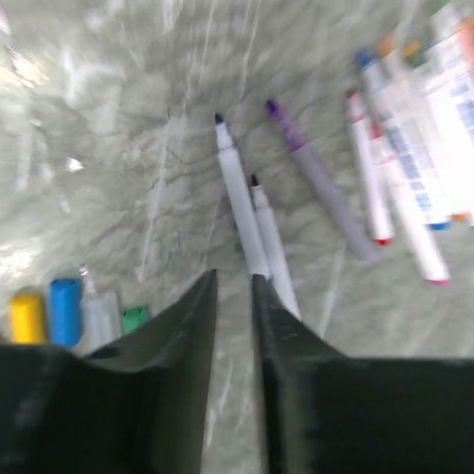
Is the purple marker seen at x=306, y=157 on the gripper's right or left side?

Relative to the end effector, the purple marker seen at x=306, y=157 falls on the right.

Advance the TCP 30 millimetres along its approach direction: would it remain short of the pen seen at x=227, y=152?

Yes.

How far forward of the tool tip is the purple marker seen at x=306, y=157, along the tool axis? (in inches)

Along the tool axis, the purple marker seen at x=306, y=157 sits beyond the tool tip by 2.6 inches.

